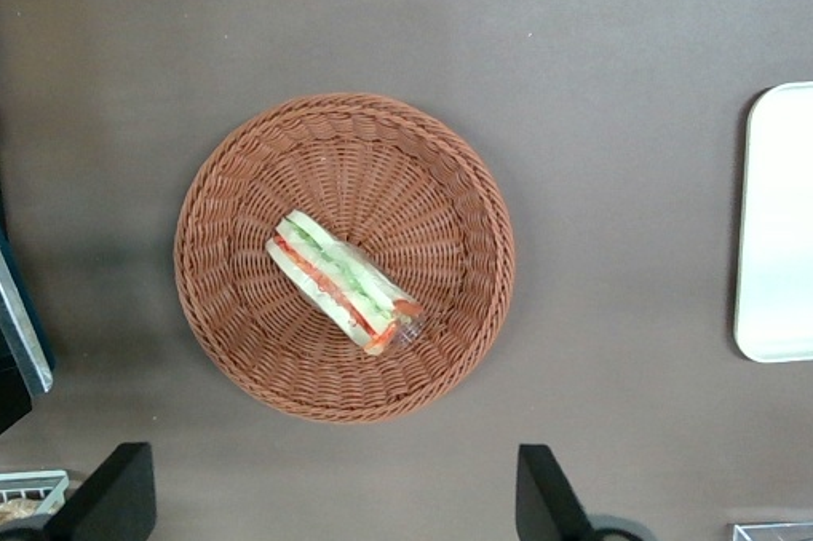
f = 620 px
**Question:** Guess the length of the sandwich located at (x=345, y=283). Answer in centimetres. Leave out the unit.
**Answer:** 16.6

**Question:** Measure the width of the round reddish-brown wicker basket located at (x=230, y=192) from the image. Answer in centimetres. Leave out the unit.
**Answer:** 29.2

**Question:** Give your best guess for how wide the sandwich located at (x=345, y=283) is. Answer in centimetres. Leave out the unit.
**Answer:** 5.4

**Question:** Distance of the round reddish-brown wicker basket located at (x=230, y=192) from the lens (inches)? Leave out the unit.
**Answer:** 21.6

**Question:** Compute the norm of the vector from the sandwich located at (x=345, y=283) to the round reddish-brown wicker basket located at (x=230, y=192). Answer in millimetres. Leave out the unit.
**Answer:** 141

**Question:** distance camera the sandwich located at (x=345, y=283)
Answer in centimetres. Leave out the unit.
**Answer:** 49.7

